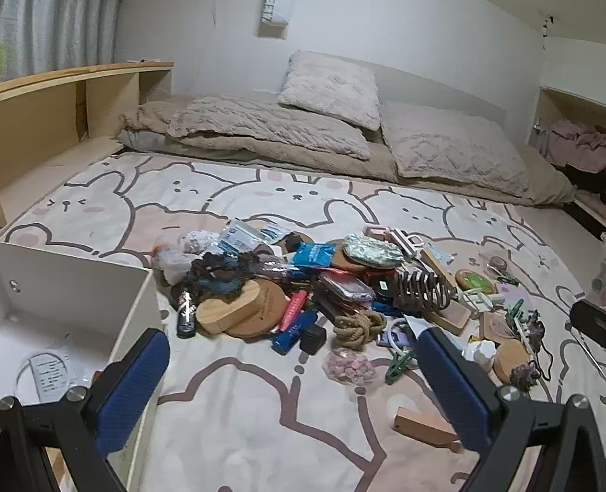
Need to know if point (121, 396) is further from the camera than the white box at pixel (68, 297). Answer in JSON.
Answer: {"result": false}
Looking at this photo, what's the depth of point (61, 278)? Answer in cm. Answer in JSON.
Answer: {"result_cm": 23.4}
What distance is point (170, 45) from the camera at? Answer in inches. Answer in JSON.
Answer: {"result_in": 40.0}
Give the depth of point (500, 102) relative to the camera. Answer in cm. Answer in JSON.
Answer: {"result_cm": 119.1}
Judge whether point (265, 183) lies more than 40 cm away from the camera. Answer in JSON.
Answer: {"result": true}
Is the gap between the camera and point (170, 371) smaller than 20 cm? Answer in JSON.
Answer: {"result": false}
